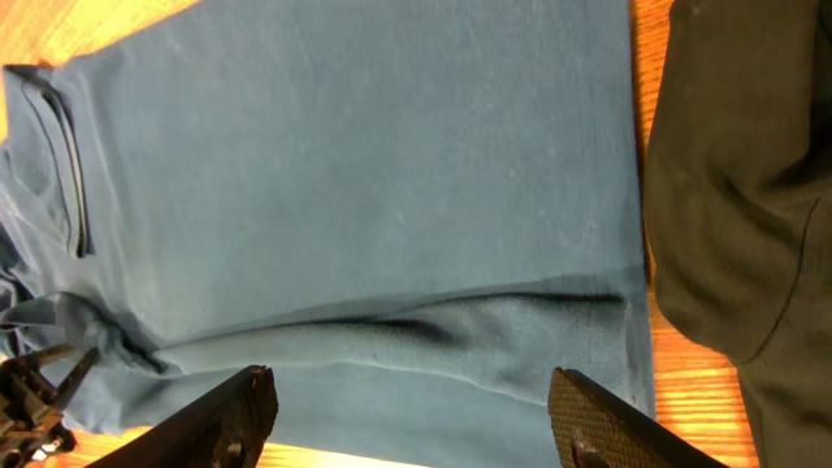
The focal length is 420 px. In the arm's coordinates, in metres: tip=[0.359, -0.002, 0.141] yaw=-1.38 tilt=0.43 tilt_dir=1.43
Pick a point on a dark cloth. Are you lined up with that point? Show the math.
Dark cloth: pixel (737, 189)
Going straight down, the gripper lands at: (527, 223)
Error right in the image ~ 0.082 m
Error up in the image ~ 0.030 m
Image right, in the arm's axes = (cos(yaw), sin(yaw)) = (cos(-1.38), sin(-1.38)) = (0.190, -0.982)
Image up, in the arm's axes = (-sin(yaw), cos(yaw)) = (0.982, 0.190)
Move = error right * image right + error up * image up = 0.082 * (0.190, -0.982) + 0.030 * (0.982, 0.190) = (0.045, -0.075) m
Goal = tip + move = (0.359, -0.002) + (0.045, -0.075) = (0.404, -0.077) m
Length of the move = sqrt(0.045**2 + (-0.075)**2) = 0.087 m
Lined up (within 0.02 m)? 0.087 >= 0.02, so no
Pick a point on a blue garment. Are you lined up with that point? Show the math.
Blue garment: pixel (319, 181)
Going straight down, the gripper lands at: (527, 223)
Error right in the image ~ -0.137 m
Error up in the image ~ 0.013 m
Image right, in the arm's axes = (cos(yaw), sin(yaw)) = (cos(-1.38), sin(-1.38)) = (0.190, -0.982)
Image up, in the arm's axes = (-sin(yaw), cos(yaw)) = (0.982, 0.190)
Move = error right * image right + error up * image up = -0.137 * (0.190, -0.982) + 0.013 * (0.982, 0.190) = (-0.013, 0.137) m
Goal = tip + move = (0.359, -0.002) + (-0.013, 0.137) = (0.346, 0.135) m
Length of the move = sqrt((-0.013)**2 + 0.137**2) = 0.138 m
Lined up (within 0.02 m)? 0.138 >= 0.02, so no
